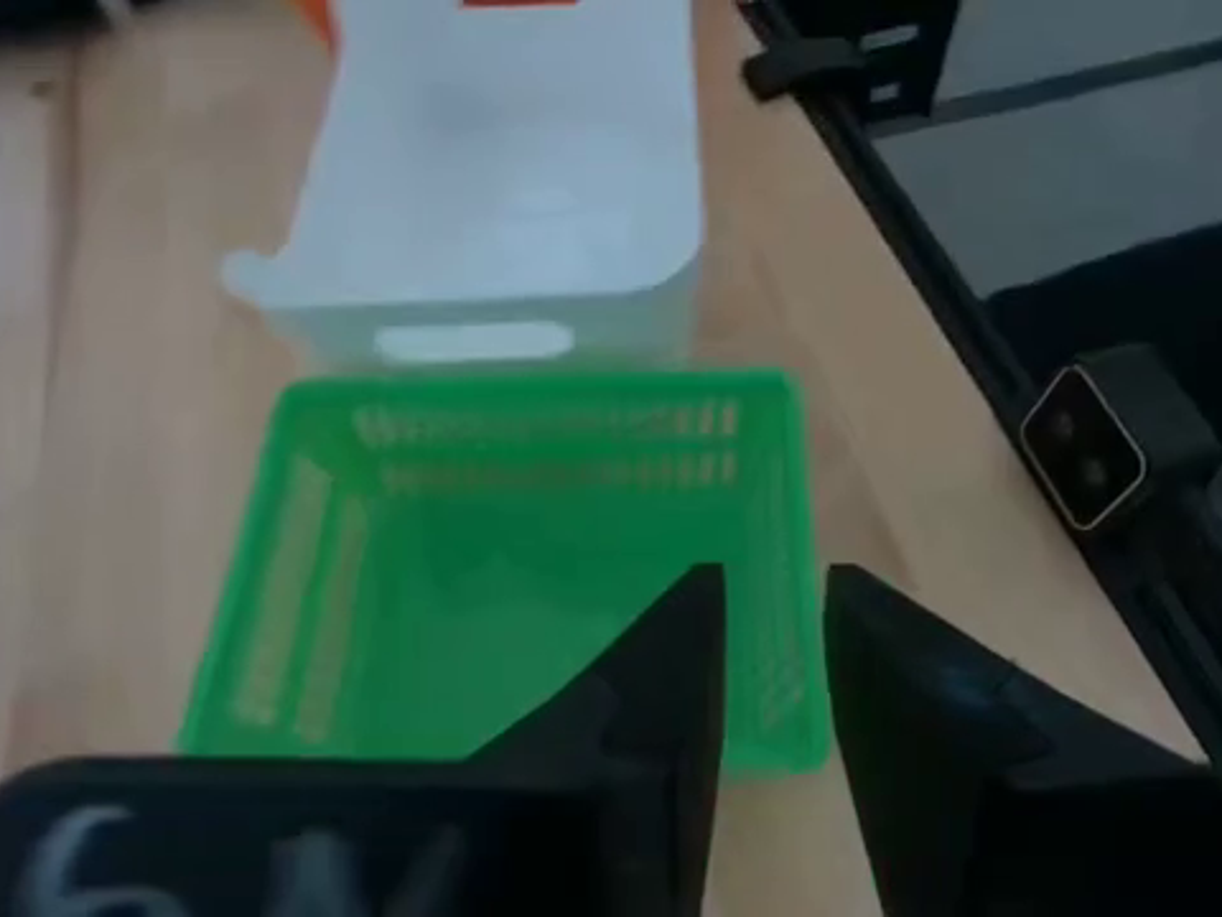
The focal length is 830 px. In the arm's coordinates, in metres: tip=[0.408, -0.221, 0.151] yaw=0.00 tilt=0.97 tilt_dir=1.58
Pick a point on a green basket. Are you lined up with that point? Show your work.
Green basket: pixel (484, 508)
Where the gripper would land if lowered vertically: (756, 845)
Error right in the picture ≈ -0.092 m
Error up in the picture ≈ 0.106 m
Picture right, in the arm's axes = (cos(yaw), sin(yaw)) = (cos(0.00), sin(0.00)) = (1.000, 0.000)
Picture up, in the arm's axes = (-sin(yaw), cos(yaw)) = (0.000, 1.000)
Move = error right × picture right + error up × picture up = -0.092 × (1.000, 0.000) + 0.106 × (0.000, 1.000) = (-0.092, 0.106) m
New position = tip + move = (0.408, -0.221) + (-0.092, 0.106) = (0.316, -0.115) m
Length of the move = √((-0.092)² + 0.106²) = 0.140 m
Lined up (within 0.02 m)? 0.140 ≥ 0.02, so no
